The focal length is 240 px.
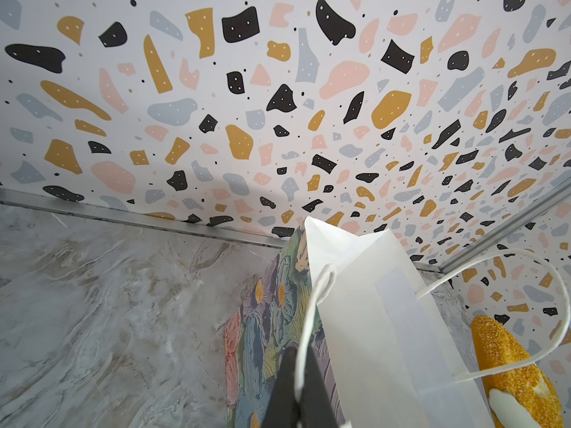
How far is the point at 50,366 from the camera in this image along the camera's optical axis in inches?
10.90

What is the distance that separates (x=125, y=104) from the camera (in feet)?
1.087

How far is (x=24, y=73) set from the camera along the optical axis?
0.293 m

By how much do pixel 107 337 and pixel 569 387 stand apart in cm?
100.3

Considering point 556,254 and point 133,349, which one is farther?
point 556,254

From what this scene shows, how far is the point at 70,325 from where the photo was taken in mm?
307

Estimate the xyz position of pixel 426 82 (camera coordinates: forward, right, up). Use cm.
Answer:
(37.7, 22.4, 19.3)

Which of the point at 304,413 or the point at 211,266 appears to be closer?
the point at 304,413

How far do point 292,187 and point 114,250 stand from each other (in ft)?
1.039

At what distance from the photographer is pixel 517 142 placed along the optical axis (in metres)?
0.495

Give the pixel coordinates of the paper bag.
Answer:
(366, 315)

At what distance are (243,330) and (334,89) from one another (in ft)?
1.120

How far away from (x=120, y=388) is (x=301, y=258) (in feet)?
0.923

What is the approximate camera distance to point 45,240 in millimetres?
356

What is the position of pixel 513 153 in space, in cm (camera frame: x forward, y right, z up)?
(51.6, 51.0, 12.6)

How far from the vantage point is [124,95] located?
0.323m

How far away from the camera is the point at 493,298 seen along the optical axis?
2.349ft

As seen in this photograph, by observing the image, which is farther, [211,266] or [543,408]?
[211,266]
